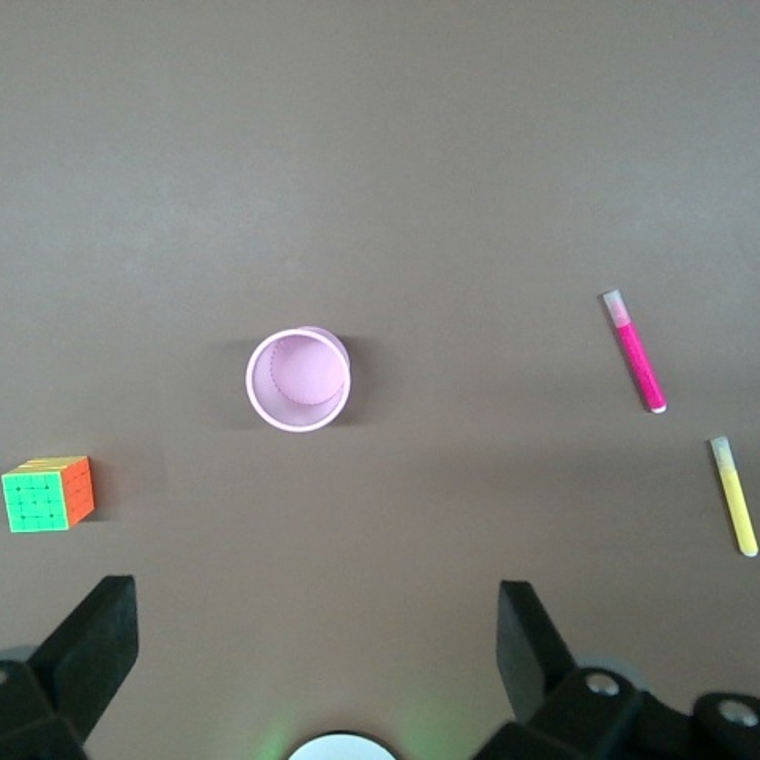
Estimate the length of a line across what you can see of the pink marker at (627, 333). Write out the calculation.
Real size: about 13.2 cm
Edge pixels: (610, 291), (660, 413)
Size in pixels = sqrt((660 - 610)^2 + (413 - 291)^2) = 132 px
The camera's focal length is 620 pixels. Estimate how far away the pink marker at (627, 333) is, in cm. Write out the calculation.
Distance = focal length * real size / size in pixels = 620 * 13.2 / 132 = 62.0 cm
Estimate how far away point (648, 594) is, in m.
0.647
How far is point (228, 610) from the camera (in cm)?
66.6
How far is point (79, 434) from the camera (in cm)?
64.3
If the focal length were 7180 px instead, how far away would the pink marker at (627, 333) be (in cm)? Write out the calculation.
Distance = focal length * real size / size in pixels = 7180 * 13.2 / 132 = 718.0 cm
